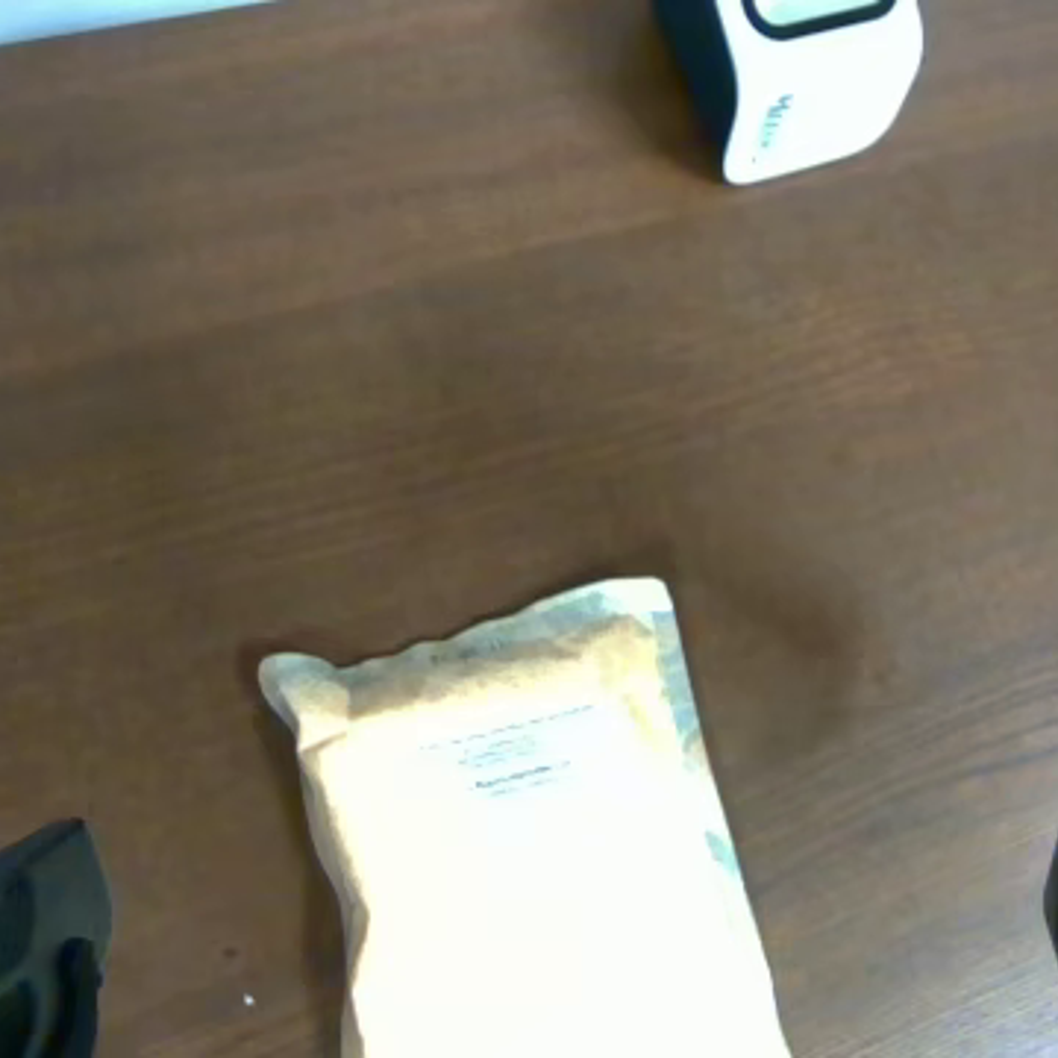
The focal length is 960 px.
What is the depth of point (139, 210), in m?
0.385
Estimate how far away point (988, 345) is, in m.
0.430
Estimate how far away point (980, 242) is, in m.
0.444
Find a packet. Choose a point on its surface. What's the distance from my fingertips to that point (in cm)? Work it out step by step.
Where the fingertips would meet: pixel (574, 868), depth ≈ 9.5 cm
Packet: pixel (512, 797), depth ≈ 32.5 cm
Ahead = object depth - fingertip depth = 32.5 - 9.5 = 23.0 cm
Right of the fingertips ≈ -2.3 cm
Down from the fingertips ≈ 5.7 cm
Straight-line distance = √(ahead² + right² + down²) = √(23.0² + (-2.3)² + 5.7²) = 23.8 cm
